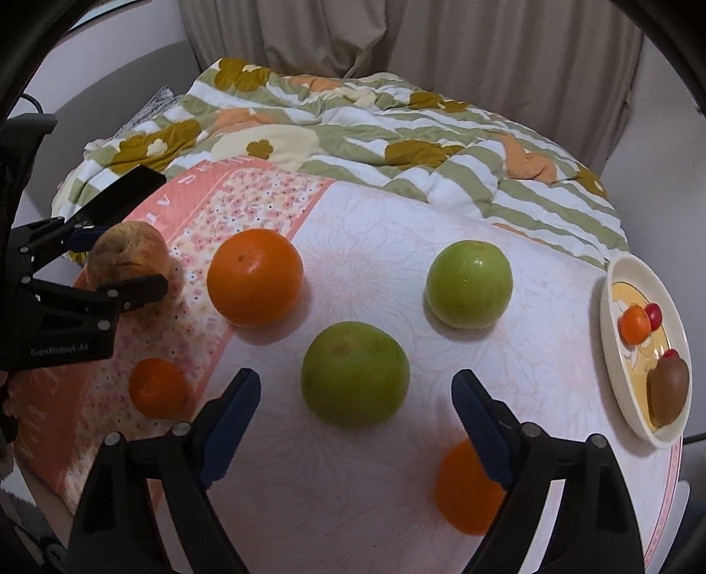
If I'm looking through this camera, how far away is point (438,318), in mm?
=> 169 mm
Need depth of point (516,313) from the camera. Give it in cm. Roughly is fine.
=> 17 cm
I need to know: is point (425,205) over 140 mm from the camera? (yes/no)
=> yes
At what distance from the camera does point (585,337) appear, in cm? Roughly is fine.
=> 16 cm
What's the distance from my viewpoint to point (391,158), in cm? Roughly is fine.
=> 55 cm
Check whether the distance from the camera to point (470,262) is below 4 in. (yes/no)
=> no
